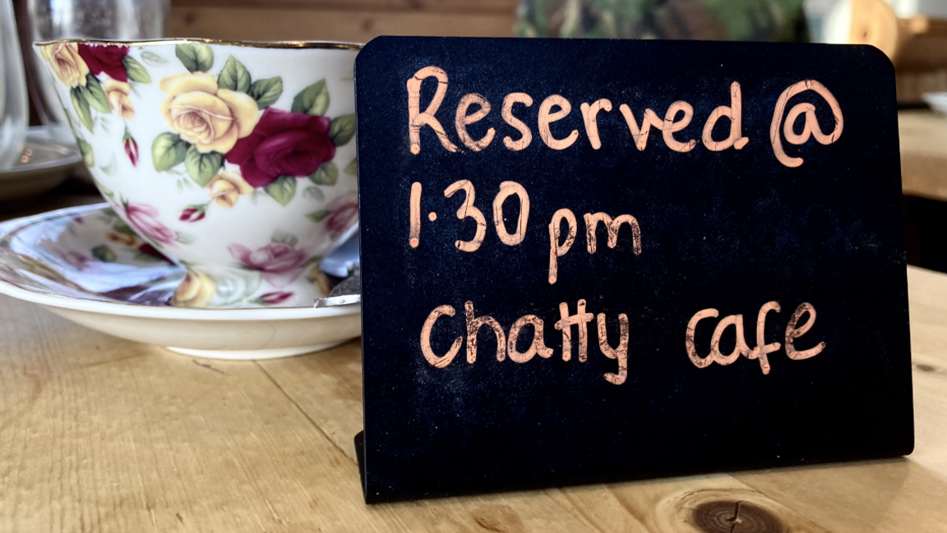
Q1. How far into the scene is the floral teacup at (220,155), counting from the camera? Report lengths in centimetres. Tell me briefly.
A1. 28.5 centimeters or so.

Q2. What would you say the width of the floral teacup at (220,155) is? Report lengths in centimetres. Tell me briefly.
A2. About 9.4 centimeters.

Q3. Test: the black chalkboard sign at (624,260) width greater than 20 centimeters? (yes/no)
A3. no

